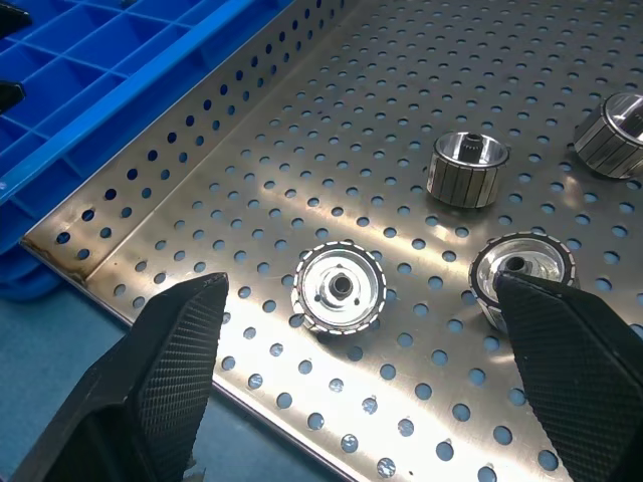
Which object, the point at column 23, row 443 or the point at column 554, row 45, has more distance to the camera? The point at column 554, row 45 is the farther one.
Relative to the camera, is the point at column 239, row 343 farther off than the point at column 509, row 278? Yep.
Based on this photo, what's the distance between the point at column 23, row 443 and the point at column 554, row 45? roughly 15.5 inches
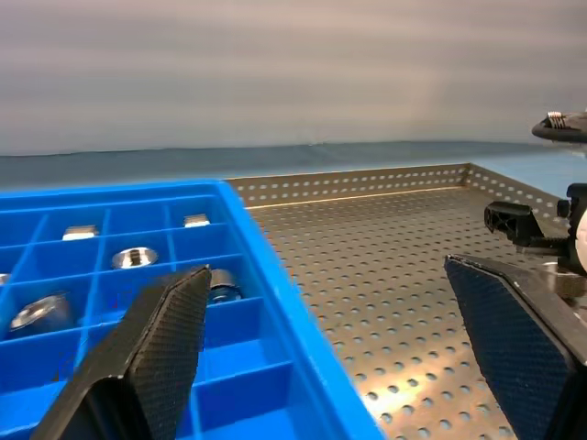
Which object, the point at column 66, row 193 or the point at column 249, row 273, has more distance to the camera? The point at column 66, row 193 is the farther one.
Relative to the camera, is the point at column 271, row 146 farther off than the point at column 418, row 258? Yep.
Based on this photo, what's the distance between the point at column 283, row 139 and the point at column 3, row 314? roughly 20.9 inches
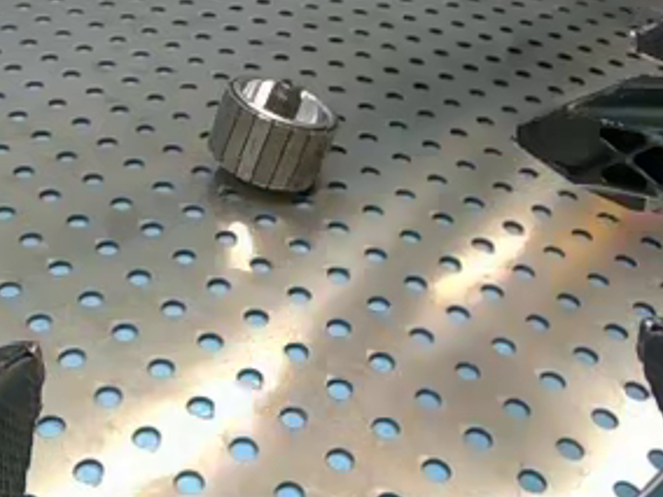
Which object, the point at column 52, row 136 or the point at column 257, row 45, has more distance to the camera? The point at column 257, row 45 is the farther one.
Relative to the camera, is the point at column 370, row 164 farther off than the point at column 269, row 257? Yep.
Based on this photo, what's the distance between the point at column 479, row 33 and the point at column 257, row 45? roughly 3.7 inches
